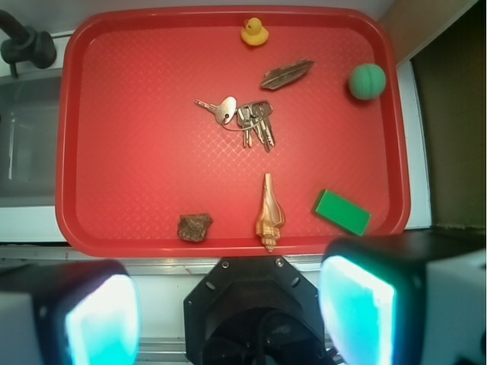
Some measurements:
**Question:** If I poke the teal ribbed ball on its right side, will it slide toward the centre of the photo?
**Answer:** Yes.

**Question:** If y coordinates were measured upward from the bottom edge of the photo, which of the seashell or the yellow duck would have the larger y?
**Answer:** The yellow duck.

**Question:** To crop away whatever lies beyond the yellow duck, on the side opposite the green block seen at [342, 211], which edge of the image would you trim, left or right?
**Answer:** Left.

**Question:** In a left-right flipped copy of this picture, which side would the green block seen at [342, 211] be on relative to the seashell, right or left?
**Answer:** Left.

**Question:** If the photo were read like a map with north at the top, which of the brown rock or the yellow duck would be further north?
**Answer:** The yellow duck.

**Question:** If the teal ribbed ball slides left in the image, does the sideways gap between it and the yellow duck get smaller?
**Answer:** Yes.

